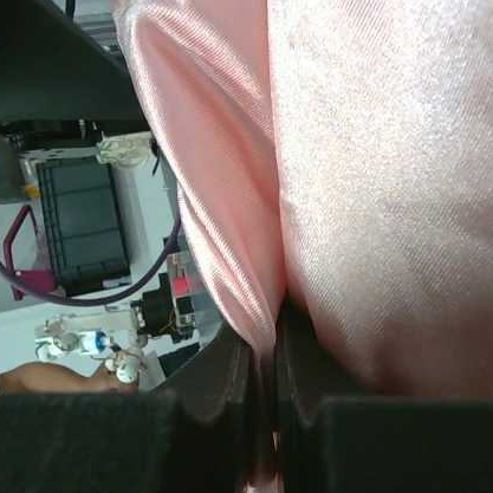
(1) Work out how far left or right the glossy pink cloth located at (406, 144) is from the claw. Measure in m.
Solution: Roughly 0.027 metres to the right.
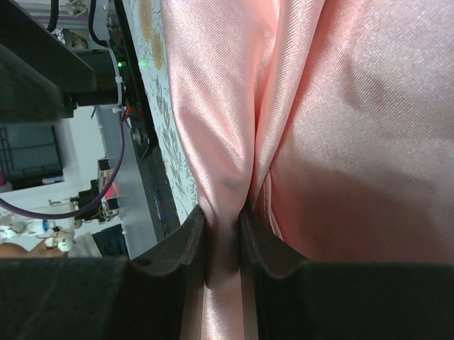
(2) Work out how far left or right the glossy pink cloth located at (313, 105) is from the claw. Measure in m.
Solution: Roughly 0.032 metres to the right.
